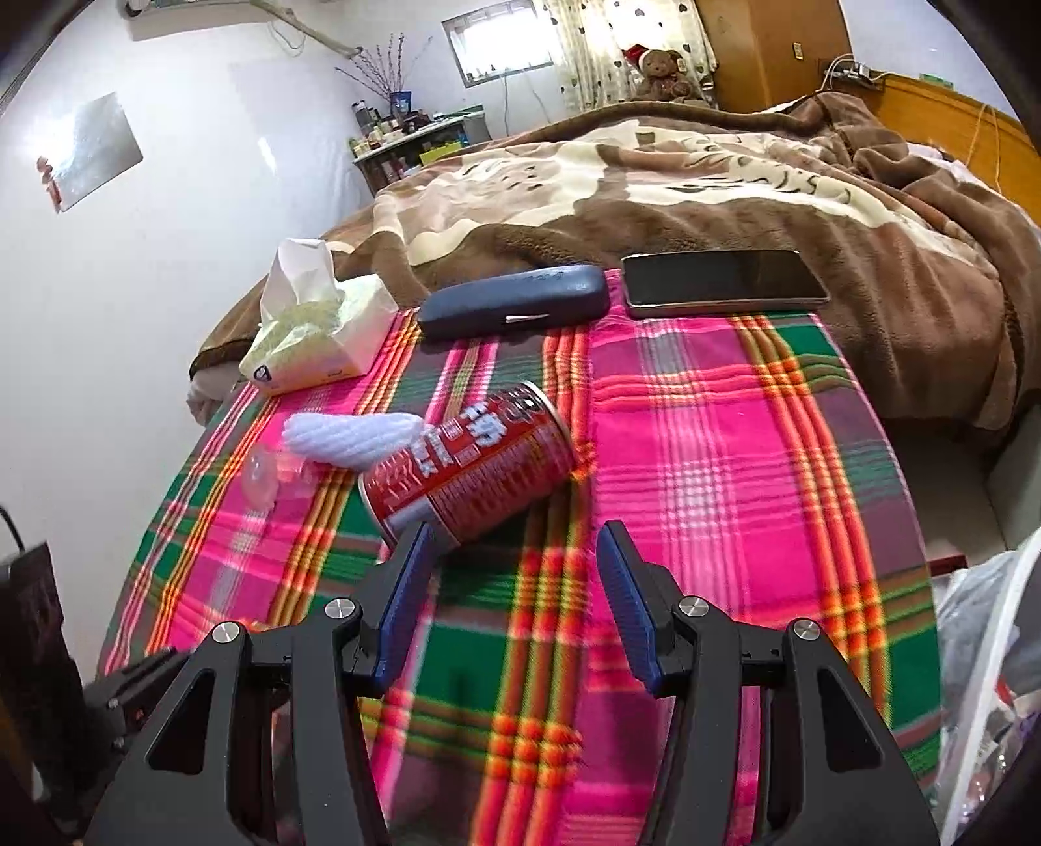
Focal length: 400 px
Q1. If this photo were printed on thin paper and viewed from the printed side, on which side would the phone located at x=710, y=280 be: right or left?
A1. right

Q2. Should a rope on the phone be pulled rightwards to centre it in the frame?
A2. no

